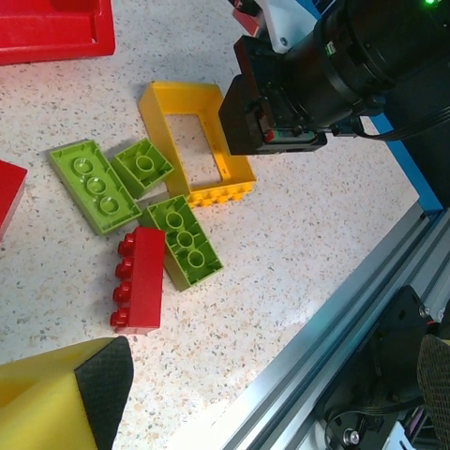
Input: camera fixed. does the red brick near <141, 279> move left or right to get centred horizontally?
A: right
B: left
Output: A
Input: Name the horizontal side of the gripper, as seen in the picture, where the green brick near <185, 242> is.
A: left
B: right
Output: A
